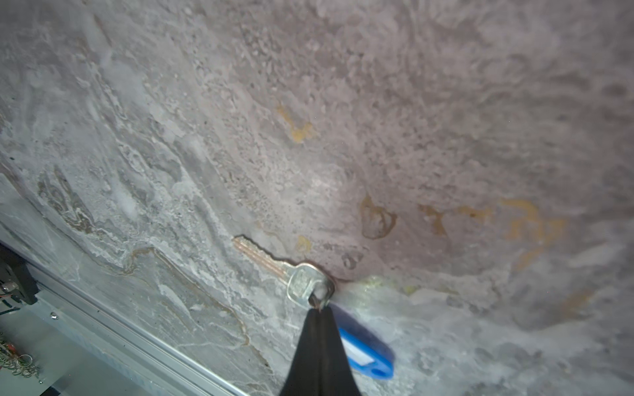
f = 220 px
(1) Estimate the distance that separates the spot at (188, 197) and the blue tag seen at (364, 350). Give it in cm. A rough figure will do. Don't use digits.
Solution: eleven centimetres
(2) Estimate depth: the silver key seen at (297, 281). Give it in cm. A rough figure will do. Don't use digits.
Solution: eleven centimetres
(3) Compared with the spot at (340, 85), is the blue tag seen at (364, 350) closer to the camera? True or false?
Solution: false
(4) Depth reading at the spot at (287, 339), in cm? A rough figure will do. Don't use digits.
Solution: thirteen centimetres
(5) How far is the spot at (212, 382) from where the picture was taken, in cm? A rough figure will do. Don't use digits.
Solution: nineteen centimetres
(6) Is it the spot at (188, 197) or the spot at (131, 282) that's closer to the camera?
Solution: the spot at (188, 197)
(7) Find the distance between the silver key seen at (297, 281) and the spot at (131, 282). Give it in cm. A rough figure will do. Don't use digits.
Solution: fifteen centimetres
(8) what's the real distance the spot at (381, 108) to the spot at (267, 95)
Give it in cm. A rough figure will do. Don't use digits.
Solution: four centimetres
